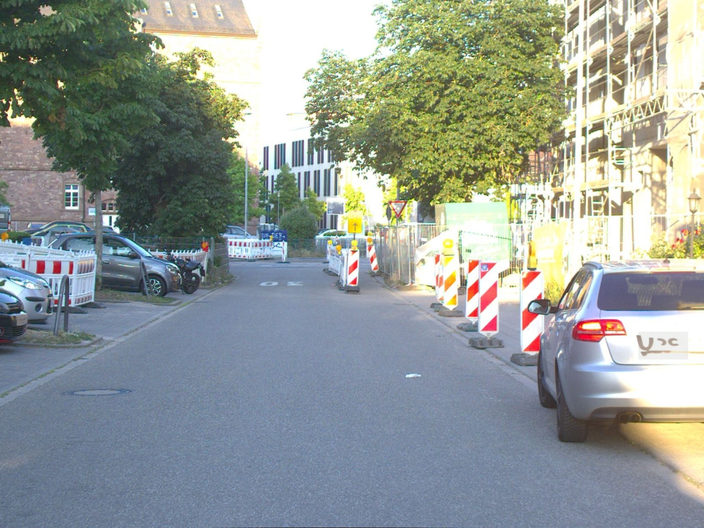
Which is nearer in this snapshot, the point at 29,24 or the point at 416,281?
the point at 29,24

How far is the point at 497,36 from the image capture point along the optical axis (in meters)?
48.7

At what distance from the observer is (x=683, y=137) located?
3584 cm

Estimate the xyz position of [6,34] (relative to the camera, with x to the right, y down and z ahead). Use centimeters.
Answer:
(-469, -309, 2040)

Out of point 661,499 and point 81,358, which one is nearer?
point 661,499

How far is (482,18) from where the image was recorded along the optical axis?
50.0m

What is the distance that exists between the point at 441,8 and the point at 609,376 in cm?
3922

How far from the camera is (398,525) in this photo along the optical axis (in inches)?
332

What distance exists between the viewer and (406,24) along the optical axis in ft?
166

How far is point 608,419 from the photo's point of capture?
1088cm

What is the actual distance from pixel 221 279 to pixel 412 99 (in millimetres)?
8731

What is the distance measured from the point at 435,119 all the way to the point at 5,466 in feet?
129

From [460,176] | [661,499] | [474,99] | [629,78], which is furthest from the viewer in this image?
[460,176]

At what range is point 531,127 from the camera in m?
47.2

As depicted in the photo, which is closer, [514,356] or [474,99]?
[514,356]

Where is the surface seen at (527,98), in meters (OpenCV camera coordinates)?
(5.57, -5.22, 47.91)

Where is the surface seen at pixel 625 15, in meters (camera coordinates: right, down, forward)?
(9.10, -8.21, 50.25)

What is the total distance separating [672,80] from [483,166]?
26.2ft

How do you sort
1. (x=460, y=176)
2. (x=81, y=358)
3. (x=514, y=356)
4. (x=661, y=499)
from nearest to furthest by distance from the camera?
(x=661, y=499) → (x=81, y=358) → (x=514, y=356) → (x=460, y=176)

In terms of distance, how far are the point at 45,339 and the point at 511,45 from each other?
29.1 m

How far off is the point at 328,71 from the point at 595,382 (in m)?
40.6

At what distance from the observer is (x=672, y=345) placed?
37.1 feet

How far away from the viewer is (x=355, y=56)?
5132 centimetres
